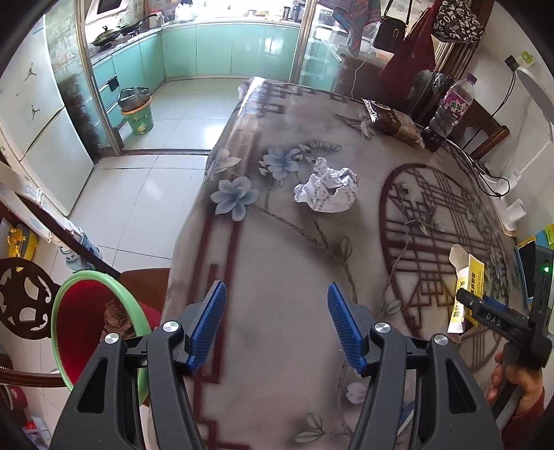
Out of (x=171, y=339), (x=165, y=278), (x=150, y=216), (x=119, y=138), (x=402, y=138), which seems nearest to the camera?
(x=171, y=339)

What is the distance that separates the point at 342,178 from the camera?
241mm

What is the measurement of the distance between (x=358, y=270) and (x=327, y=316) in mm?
68

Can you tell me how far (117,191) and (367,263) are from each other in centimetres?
145.5

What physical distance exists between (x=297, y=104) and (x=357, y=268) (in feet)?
1.169

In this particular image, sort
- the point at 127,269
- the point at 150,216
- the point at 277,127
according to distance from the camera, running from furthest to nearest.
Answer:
the point at 150,216
the point at 127,269
the point at 277,127

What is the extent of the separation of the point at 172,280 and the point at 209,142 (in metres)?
1.392

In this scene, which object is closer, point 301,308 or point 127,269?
point 301,308

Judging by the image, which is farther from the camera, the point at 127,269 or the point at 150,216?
the point at 150,216

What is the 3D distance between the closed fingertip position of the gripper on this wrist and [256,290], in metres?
0.086

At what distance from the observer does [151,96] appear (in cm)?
166.3

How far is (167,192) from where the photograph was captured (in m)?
1.125

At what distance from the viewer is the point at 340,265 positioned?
23.6 cm

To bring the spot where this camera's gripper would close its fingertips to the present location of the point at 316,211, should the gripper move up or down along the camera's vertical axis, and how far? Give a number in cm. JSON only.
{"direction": "up", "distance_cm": 6.2}

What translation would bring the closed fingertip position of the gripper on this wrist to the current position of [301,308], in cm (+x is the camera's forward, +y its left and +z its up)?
(7.7, -2.5, -4.3)

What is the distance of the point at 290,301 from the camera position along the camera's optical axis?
0.688ft

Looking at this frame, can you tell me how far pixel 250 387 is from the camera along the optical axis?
16.3 centimetres

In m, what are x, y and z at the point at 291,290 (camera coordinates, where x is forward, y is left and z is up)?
(0.216, -0.014, -0.059)

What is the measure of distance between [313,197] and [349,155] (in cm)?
14.7

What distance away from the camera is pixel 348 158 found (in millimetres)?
328

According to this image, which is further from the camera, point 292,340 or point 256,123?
point 256,123

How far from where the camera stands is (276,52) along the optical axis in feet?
5.423

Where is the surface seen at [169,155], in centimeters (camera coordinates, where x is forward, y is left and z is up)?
(126.0, 74.4, 53.0)

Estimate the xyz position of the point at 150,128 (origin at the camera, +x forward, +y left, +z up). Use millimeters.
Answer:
(1375, 1048, 859)

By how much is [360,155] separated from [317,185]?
6.55 inches

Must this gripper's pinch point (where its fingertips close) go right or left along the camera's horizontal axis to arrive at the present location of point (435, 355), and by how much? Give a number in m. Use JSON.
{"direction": "right", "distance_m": 0.059}

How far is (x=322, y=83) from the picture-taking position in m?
0.857
